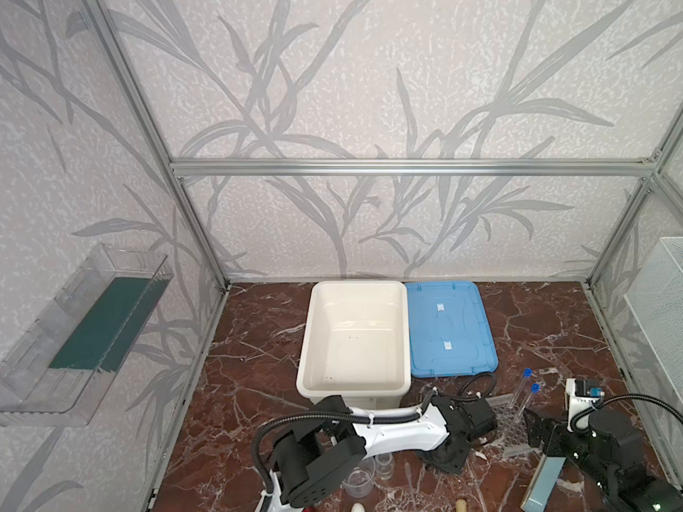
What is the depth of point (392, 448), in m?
0.567
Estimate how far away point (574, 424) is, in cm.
65.6
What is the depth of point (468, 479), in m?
0.853
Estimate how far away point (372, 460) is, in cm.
78.6
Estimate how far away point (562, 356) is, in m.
1.065
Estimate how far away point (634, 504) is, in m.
0.528
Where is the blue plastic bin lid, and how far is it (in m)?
(459, 342), 1.080 m
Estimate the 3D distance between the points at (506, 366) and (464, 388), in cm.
24.9
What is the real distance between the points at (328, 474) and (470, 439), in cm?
32.9
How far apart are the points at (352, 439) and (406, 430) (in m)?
0.104
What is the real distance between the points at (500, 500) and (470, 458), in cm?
10.4
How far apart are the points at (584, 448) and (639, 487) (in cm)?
9.5
